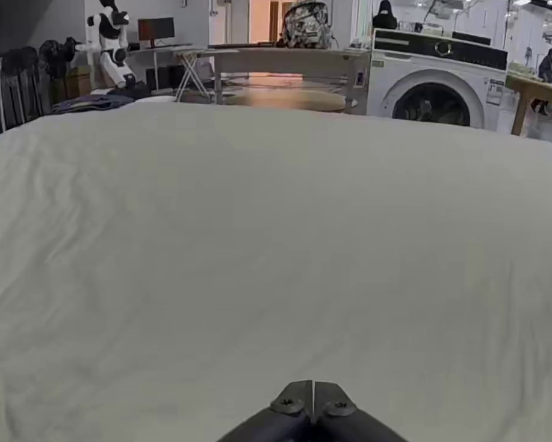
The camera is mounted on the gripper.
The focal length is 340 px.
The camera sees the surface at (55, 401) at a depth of 7.6in.
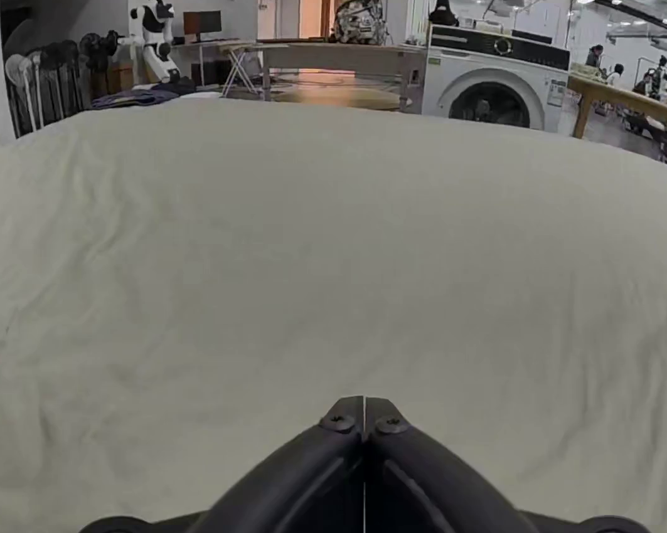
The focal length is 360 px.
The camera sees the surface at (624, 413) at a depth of 7.2in.
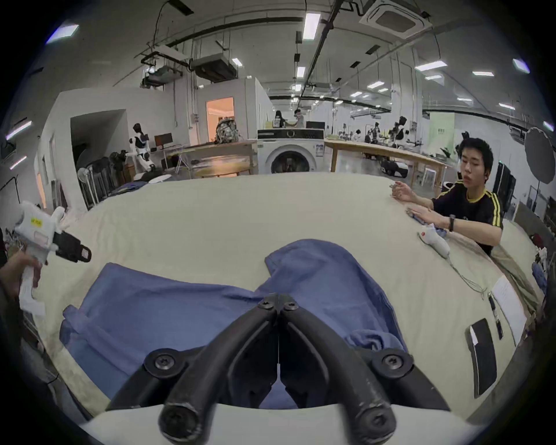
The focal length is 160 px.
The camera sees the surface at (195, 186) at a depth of 32.0in.
